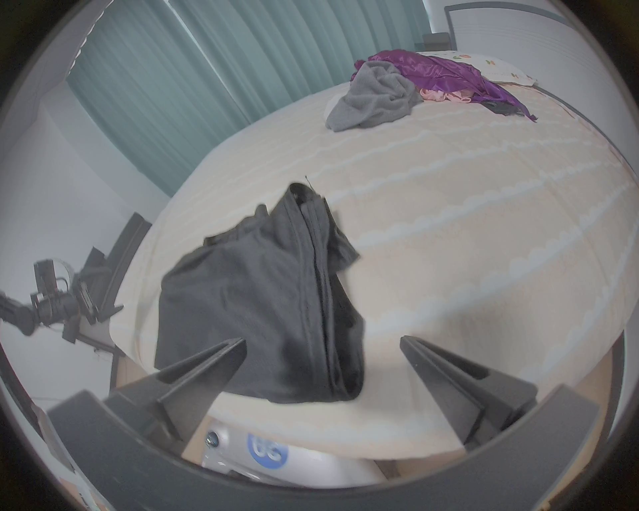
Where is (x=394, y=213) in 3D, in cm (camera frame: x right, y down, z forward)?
(7.7, -4.4, 16.6)

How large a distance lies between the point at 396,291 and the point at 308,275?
0.07 metres

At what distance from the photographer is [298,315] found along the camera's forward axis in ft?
0.45

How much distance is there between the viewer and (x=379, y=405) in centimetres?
9.1

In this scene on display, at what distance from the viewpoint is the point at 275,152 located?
1.281ft

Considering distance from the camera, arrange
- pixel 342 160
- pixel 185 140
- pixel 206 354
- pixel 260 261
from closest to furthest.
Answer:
1. pixel 206 354
2. pixel 260 261
3. pixel 342 160
4. pixel 185 140

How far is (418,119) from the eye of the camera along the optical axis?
0.810ft

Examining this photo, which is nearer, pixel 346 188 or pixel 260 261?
pixel 260 261

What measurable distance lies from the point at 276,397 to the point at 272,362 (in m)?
0.03

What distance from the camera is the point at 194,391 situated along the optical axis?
1.79 inches

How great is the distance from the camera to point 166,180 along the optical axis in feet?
5.42

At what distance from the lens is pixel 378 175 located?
20.3cm

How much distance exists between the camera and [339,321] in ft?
0.41

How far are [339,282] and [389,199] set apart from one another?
10.8 centimetres

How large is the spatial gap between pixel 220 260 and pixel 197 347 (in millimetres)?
111

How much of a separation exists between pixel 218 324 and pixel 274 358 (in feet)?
0.28

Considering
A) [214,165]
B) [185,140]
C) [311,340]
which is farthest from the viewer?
[185,140]

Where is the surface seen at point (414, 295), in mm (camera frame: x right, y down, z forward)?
(73, 31, 120)

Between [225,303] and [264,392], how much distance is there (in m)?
0.10

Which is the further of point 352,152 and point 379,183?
point 352,152

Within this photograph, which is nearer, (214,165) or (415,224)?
(415,224)

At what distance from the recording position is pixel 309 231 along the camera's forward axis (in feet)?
0.54

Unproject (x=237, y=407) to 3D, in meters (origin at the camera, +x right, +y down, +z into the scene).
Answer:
(-0.077, 0.143, 0.121)
